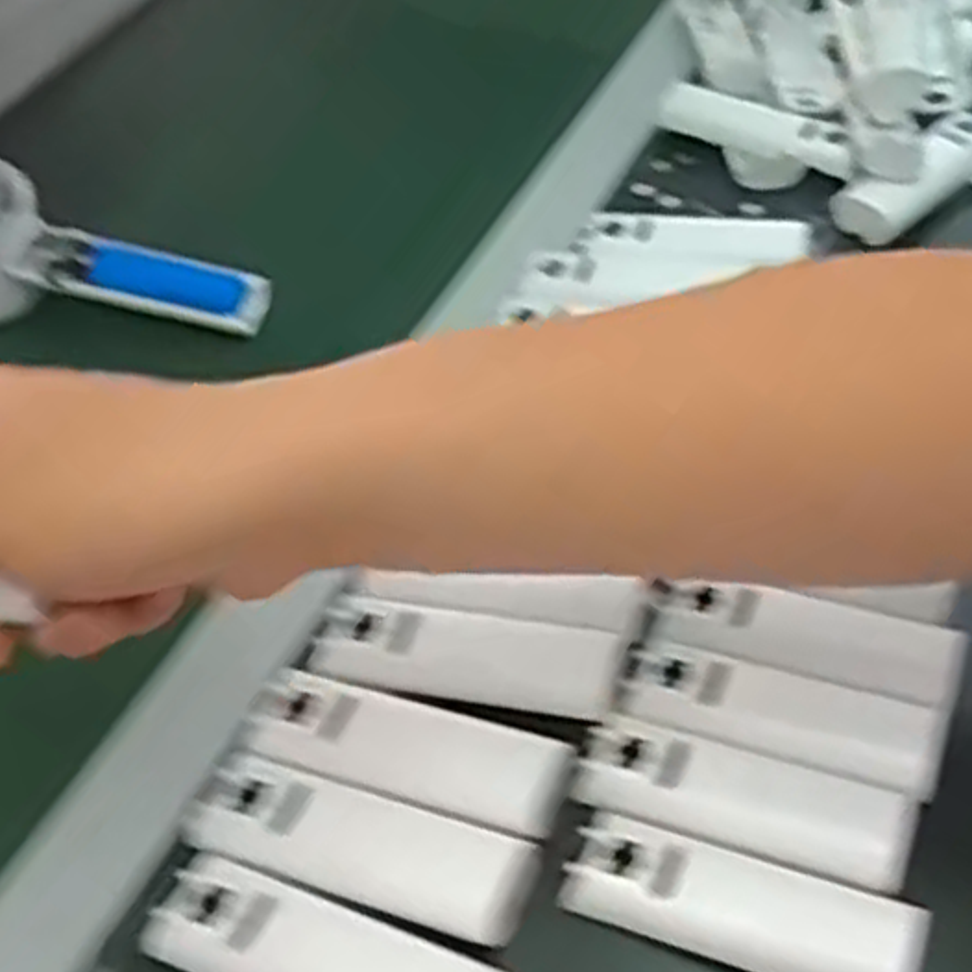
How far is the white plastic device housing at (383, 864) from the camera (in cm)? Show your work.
Edges: (198, 800), (525, 901)
Actual span: about 10.7 cm
Span in the image = sqrt((525 - 198)^2 + (901 - 800)^2) = 342 px
Focal length: about 1280 px
Distance from the camera = focal length * actual span / span in the image = 1280 * 10.7 / 342 = 40.0 cm
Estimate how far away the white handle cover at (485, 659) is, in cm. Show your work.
Edges: (317, 637), (618, 680)
Actual span: about 10.5 cm
Span in the image = sqrt((618 - 317)^2 + (680 - 637)^2) = 304 px
Distance from the camera = focal length * actual span / span in the image = 1280 * 10.5 / 304 = 44.2 cm
